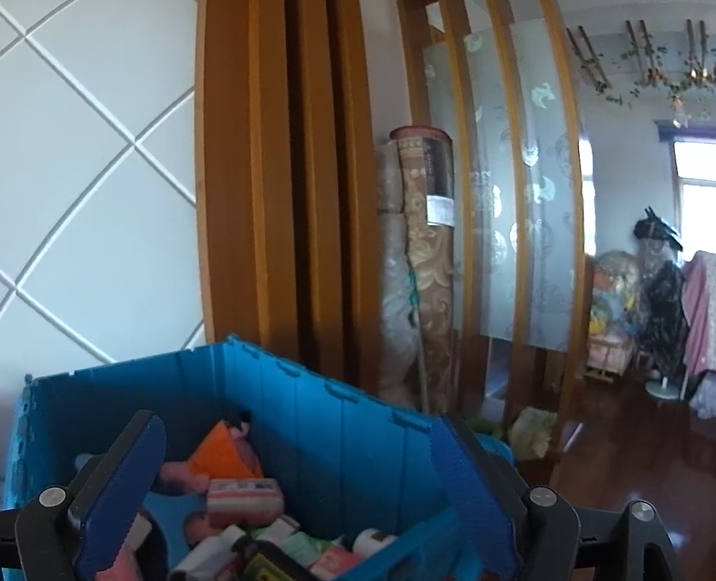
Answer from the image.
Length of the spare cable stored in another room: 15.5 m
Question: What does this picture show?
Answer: A gripper is held over a blue plastic crate of assorted items, in a room with a white panelled wall, wooden slats and a frosted, patterned divider.

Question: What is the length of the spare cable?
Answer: The spare cable is 15.5 m long.

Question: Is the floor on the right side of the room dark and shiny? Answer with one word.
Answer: Yes

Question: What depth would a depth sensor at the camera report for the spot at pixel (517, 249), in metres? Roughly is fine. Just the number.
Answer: 1.26

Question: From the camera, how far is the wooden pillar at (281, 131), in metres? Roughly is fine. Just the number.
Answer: 0.84

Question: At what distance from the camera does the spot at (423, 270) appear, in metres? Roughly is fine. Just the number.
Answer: 1.24

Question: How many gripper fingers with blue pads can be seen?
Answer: Two fingers

